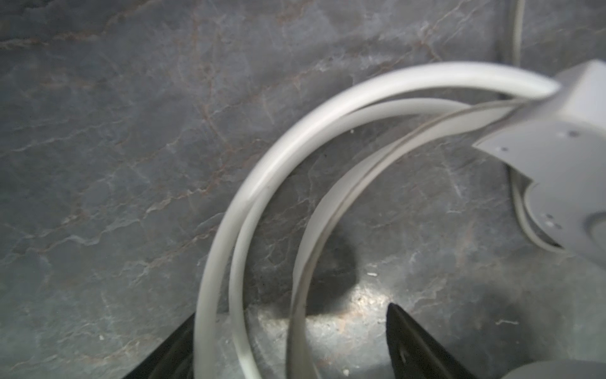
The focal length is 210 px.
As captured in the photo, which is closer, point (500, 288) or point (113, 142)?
point (113, 142)

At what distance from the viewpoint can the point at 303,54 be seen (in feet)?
0.338

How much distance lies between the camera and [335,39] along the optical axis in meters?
0.104

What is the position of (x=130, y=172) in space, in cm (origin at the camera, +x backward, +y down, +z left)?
(-9.8, -0.9, 7.9)

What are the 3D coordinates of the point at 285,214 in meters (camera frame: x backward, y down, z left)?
(-0.107, 0.010, 0.008)

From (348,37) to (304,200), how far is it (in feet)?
0.259

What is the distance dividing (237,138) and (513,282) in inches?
6.89

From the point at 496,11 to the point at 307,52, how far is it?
106 mm

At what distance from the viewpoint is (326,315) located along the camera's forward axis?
0.370 feet

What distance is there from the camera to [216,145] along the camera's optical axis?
3.98 inches

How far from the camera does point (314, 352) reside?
0.371 feet

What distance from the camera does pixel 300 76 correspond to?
103mm

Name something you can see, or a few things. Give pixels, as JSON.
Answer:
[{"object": "white headband", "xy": [262, 183]}]

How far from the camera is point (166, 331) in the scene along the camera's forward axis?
4.09 inches

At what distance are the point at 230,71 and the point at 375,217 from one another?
99mm

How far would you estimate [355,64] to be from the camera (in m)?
0.106

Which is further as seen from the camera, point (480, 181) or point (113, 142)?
point (480, 181)
